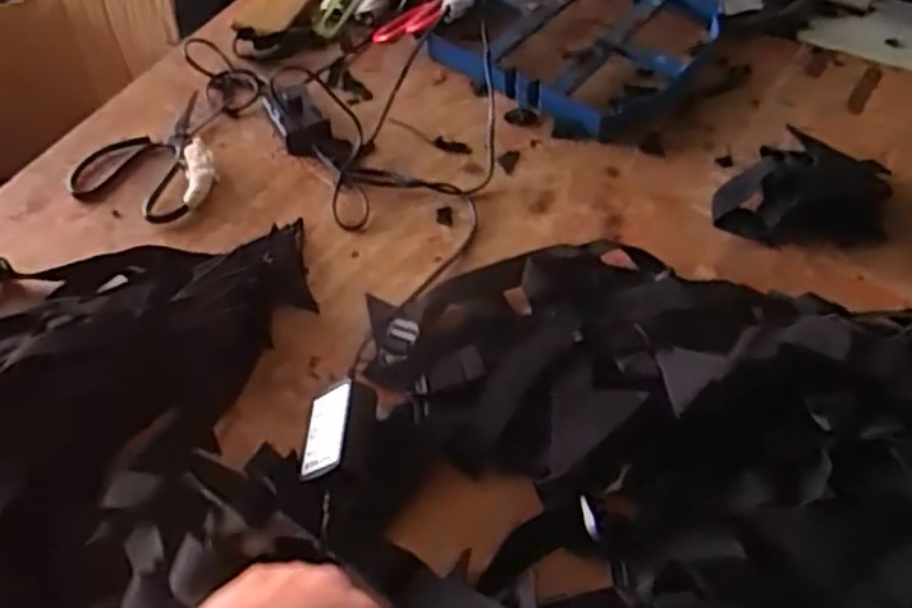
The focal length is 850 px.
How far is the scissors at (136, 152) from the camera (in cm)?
81.2
